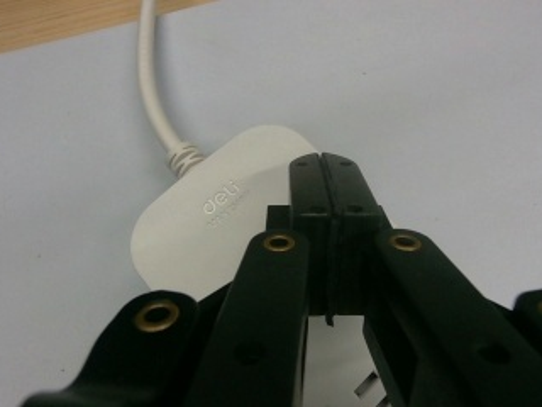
What distance is the strip at pixel x=205, y=211 from the camera at, in millimetres? Answer in a sentence. -> By my estimate, the strip at pixel x=205, y=211 is 120 mm from the camera.
What distance separates point x=33, y=143 from the camera, in millimetres? Answer in a sentence. -> The distance from the camera to point x=33, y=143 is 172 mm.
What depth does the camera see point x=302, y=194 at, in millimetres? Answer in a sentence. -> By my estimate, point x=302, y=194 is 91 mm from the camera.
What is the depth value of point x=534, y=68, in millimetres? Answer in a sentence. -> The camera is separated from point x=534, y=68 by 165 mm.
Distance of point x=365, y=356 from camera < 200 mm? -> Yep
Say how far the strip at pixel x=205, y=211 is from point x=22, y=287. Measure in millimetres. Answer in a sentence. -> The distance separating the strip at pixel x=205, y=211 and point x=22, y=287 is roughly 87 mm.
